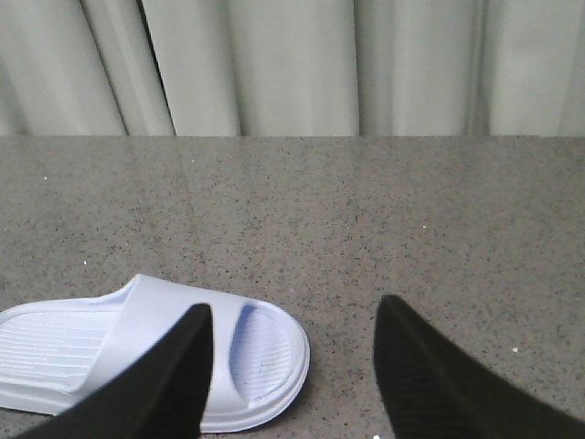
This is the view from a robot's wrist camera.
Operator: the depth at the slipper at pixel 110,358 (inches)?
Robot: Estimated at 10.4 inches.
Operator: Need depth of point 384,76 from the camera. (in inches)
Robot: It's about 22.5 inches away.
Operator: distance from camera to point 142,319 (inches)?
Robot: Close to 11.1 inches.
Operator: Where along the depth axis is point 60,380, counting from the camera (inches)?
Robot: 11.3 inches or so.
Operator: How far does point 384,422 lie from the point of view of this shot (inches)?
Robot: It's about 10.9 inches away.
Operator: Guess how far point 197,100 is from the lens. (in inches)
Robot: That's 24.2 inches.
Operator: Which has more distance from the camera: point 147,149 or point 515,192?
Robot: Point 147,149 is the farther one.
